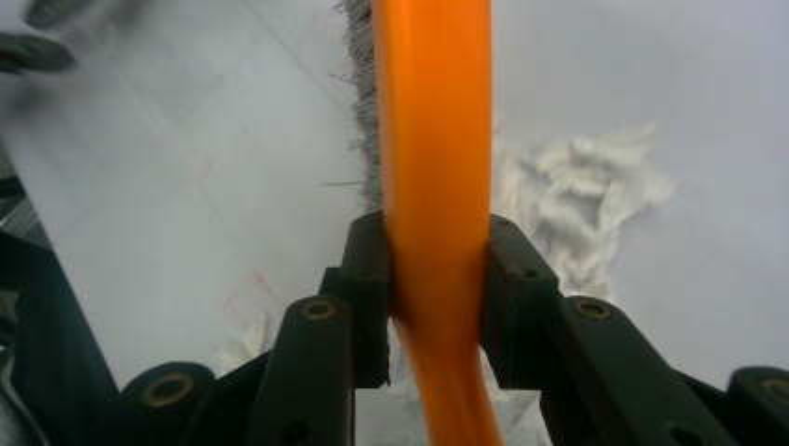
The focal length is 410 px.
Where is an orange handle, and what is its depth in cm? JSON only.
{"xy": [430, 32], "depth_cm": 7.7}
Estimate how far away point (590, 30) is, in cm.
19.1
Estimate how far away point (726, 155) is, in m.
0.165
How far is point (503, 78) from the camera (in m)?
0.198
